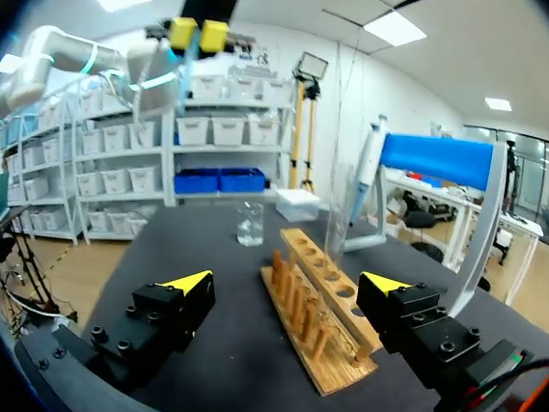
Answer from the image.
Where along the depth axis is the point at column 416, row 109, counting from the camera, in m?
2.823 meters
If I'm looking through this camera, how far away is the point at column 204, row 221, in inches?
22.9 inches
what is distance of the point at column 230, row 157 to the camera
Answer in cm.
229.5 centimeters
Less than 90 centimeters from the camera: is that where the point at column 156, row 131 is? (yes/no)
no
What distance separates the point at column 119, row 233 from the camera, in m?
1.651 meters
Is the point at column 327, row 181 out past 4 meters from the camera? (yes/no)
no
